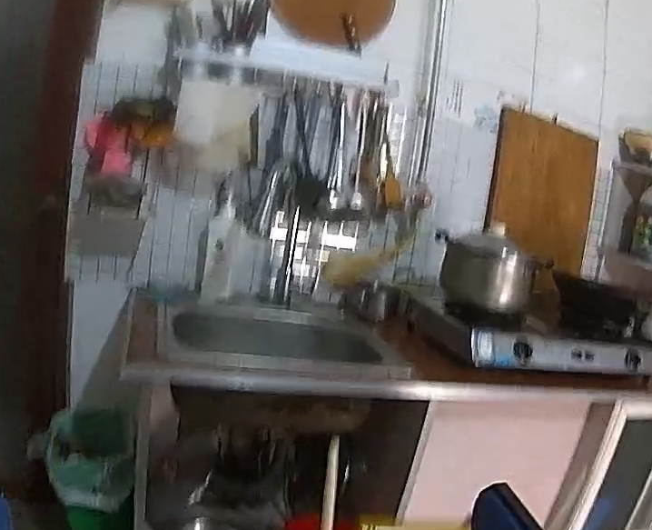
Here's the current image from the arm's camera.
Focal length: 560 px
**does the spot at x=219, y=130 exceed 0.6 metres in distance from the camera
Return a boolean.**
true

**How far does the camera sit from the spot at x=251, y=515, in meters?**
1.30 metres

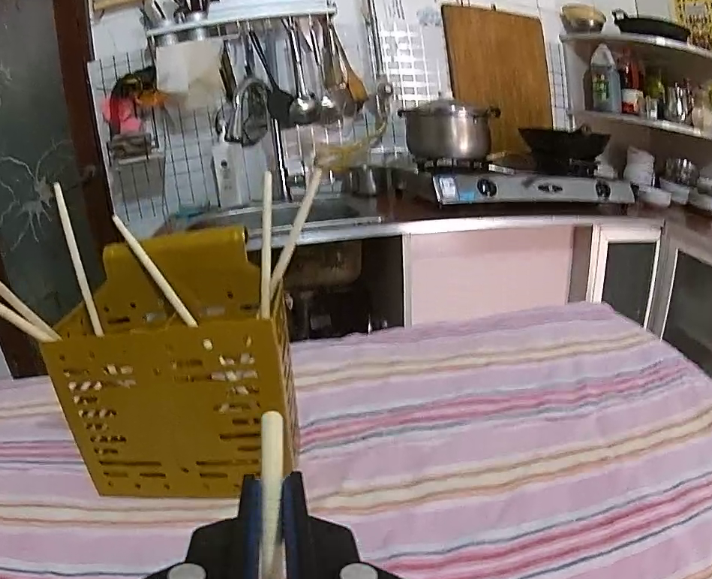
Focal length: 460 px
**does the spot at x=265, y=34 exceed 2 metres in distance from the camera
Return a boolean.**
false

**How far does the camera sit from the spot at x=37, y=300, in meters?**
1.45 metres

